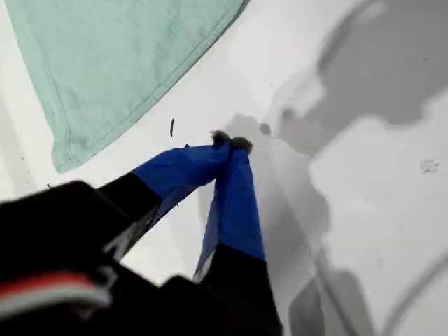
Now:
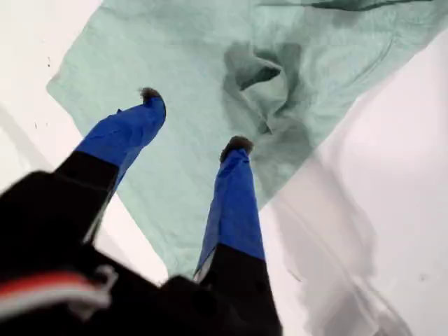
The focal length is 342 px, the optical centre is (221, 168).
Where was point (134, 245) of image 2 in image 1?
[34, 133]
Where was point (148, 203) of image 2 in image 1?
[57, 70]
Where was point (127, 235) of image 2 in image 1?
[29, 119]
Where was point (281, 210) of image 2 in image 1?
[216, 78]
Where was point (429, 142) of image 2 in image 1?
out of view
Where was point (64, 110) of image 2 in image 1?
out of view
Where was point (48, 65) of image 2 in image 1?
out of view
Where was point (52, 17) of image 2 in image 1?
out of view
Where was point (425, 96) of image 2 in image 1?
out of view
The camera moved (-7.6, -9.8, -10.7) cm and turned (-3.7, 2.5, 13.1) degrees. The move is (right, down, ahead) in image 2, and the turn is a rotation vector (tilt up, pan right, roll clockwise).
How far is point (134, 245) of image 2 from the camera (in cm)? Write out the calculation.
In image 1: (34, 133)
Lens distortion: small
Corrected for the turn = (34, 133) rotated by (3.7, -2.5, -13.1) degrees = (8, 156)
Parallax in x = 8 - 134 = -126 px
Pixels from centre = 8 - 221 = -213 px
Depth = (focal length * move right - pixels from centre * move ahead) / parallax = (342 * (-7.6) - (-213) * (-10.7)) / (-126) = (-2599.2 - 2279.1) / (-126) = -4878.3 / (-126) = 38.7 cm
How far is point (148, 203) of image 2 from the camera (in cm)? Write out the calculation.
In image 1: (57, 70)
Lens distortion: small
Corrected for the turn = (57, 70) rotated by (3.7, -2.5, -13.1) degrees = (14, 87)
Parallax in x = 14 - 148 = -134 px
Pixels from centre = 14 - 221 = -207 px
Depth = (focal length * move right - pixels from centre * move ahead) / parallax = (342 * (-7.6) - (-207) * (-10.7)) / (-134) = (-2599.2 - 2214.9) / (-134) = -4814.1 / (-134) = 35.9 cm
